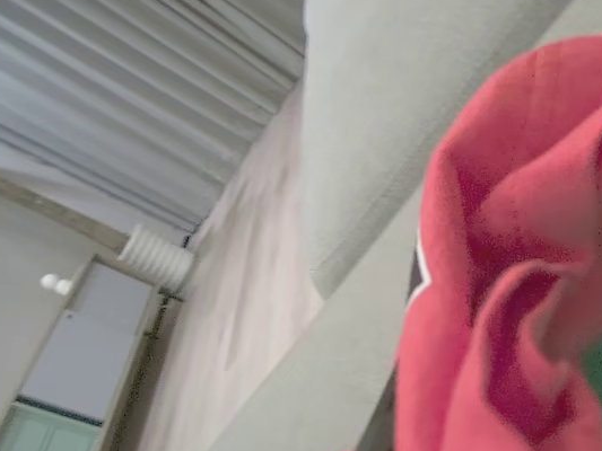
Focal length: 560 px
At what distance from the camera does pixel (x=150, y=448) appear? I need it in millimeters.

2242

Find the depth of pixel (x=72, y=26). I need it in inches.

140.4

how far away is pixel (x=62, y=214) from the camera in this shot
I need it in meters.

3.438

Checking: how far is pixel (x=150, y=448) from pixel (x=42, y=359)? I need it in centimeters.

58.2

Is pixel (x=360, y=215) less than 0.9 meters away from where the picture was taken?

Yes

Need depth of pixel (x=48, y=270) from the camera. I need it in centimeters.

324.2

